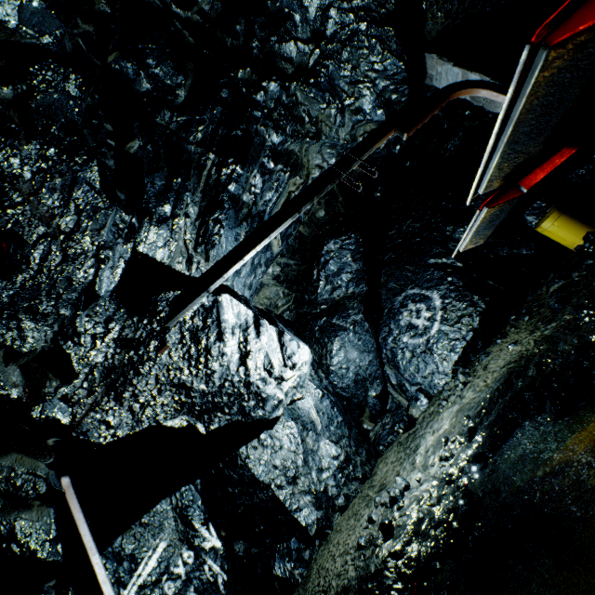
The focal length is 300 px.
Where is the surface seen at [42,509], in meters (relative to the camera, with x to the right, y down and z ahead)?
(-1.92, 1.60, 2.24)

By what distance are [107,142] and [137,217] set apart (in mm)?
639

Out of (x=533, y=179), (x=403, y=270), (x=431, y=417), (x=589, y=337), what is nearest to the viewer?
(x=533, y=179)

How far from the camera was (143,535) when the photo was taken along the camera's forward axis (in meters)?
5.48

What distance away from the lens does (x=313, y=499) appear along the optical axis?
22.9 ft

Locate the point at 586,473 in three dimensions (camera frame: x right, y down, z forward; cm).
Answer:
(291, 178, 300)

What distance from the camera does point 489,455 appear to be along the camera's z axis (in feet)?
15.6

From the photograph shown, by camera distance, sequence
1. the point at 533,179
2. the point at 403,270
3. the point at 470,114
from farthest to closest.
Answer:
the point at 403,270 → the point at 470,114 → the point at 533,179

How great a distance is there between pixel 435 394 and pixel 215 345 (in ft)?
24.2

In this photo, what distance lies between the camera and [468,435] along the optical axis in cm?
538

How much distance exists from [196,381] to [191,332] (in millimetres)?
663

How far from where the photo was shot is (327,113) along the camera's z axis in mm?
5871

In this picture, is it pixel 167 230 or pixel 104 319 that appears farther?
pixel 167 230

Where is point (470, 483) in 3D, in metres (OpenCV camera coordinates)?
(2.70, 2.90, 4.63)

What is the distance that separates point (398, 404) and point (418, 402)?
1170 mm

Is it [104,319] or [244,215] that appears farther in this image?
[244,215]

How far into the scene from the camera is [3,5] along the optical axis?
1183 millimetres

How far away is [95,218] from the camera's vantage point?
6.89 ft

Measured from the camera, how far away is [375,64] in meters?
4.96

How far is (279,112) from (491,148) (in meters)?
4.42

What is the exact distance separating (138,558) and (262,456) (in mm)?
2835

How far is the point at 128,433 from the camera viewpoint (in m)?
3.00

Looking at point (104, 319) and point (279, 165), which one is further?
point (279, 165)
